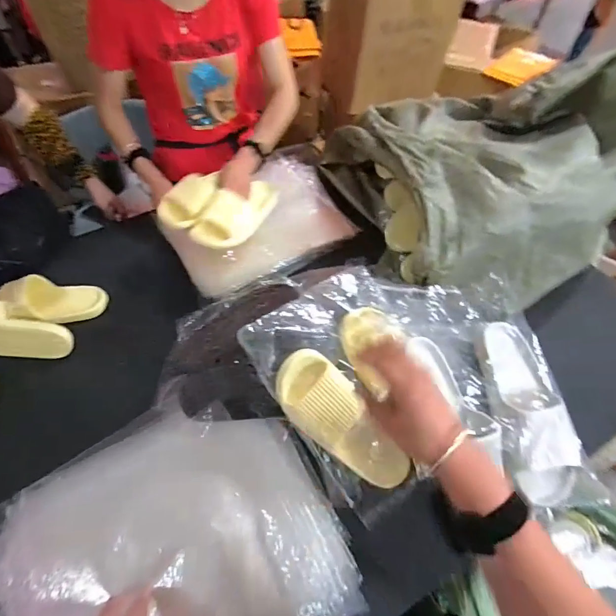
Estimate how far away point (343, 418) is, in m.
0.551
